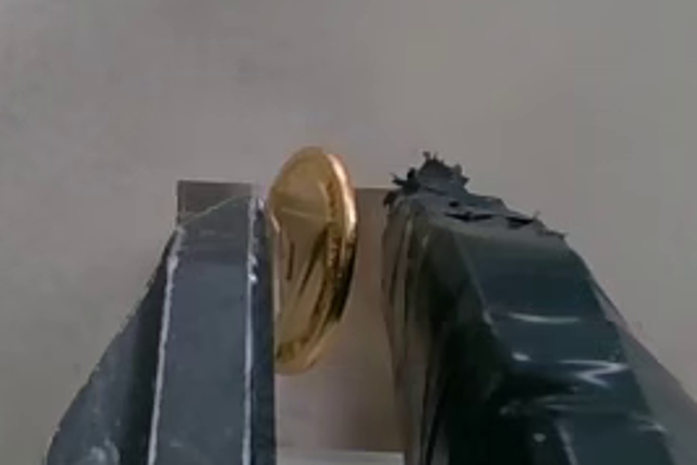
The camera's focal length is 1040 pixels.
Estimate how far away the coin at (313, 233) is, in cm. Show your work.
True size ≈ 2.1 cm
Edges: (309, 147), (320, 358)
Size in pixels = √((320 - 309)² + (358 - 147)²) = 211 px
Depth = focal length · true size / size in pixels = 1040 · 2.1 / 211 = 10.4 cm
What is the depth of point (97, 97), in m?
0.148
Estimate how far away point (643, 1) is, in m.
0.155
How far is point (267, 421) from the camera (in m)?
0.067
